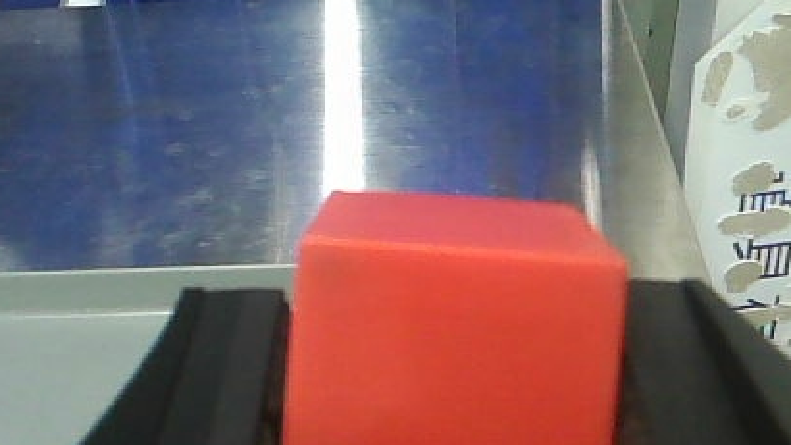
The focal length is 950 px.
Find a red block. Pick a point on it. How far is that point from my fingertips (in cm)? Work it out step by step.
Where the fingertips would meet: pixel (442, 326), depth ≈ 12.0 cm
Red block: pixel (460, 320), depth ≈ 9.3 cm
Forward = object depth − fingertip depth = 9.3 − 12.0 = -2.7 cm
Right of the fingertips ≈ 0.2 cm
Down from the fingertips ≈ -0.7 cm
Total distance = √(forward² + right² + down²) = √((-2.7)² + 0.2² + (-0.7)²) = 2.8 cm
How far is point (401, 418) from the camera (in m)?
0.090
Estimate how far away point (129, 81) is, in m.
0.531
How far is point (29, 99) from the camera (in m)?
0.523
